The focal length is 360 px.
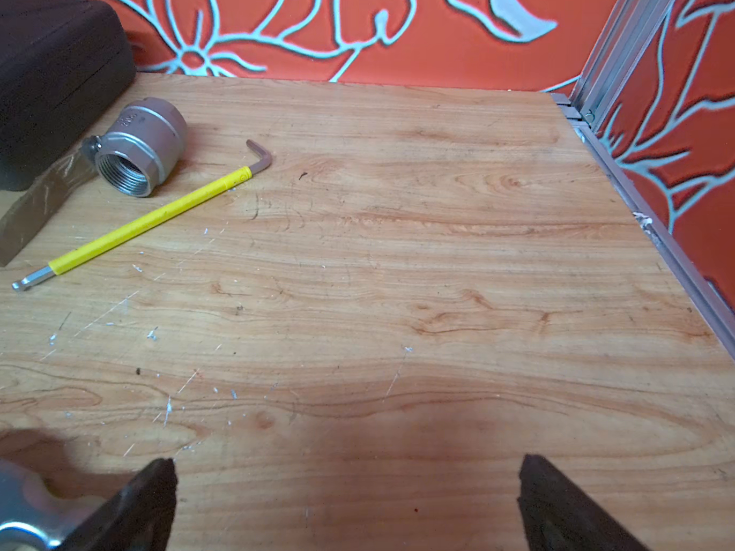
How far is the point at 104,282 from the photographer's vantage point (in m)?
0.210

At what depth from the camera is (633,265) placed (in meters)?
0.260

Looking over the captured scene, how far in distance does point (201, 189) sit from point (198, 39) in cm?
23.2

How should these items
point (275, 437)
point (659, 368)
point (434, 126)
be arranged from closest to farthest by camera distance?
point (275, 437) < point (659, 368) < point (434, 126)

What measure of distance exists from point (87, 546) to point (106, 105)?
370 mm

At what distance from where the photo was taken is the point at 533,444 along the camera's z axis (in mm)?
180

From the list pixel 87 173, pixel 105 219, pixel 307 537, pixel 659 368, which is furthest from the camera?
pixel 87 173

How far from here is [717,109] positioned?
0.316m

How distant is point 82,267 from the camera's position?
21.5 cm

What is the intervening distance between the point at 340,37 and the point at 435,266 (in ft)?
0.955

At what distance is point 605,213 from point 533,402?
176 millimetres

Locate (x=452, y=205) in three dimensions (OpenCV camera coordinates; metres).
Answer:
(0.064, -0.051, 0.282)

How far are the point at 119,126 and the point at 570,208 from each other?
0.336 metres

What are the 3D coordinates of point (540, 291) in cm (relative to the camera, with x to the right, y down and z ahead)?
(11.0, 1.0, 23.9)

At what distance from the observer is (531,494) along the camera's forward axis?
0.291ft

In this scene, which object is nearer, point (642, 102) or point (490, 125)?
point (490, 125)

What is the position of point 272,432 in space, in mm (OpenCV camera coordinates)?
(-46, 69, 170)

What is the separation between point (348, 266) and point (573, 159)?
237 millimetres

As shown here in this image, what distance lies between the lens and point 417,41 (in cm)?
40.0

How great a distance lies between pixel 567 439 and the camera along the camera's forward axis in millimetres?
183

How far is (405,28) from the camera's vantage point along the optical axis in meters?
0.390

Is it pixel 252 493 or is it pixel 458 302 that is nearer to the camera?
pixel 252 493

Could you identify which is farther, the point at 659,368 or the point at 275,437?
the point at 659,368
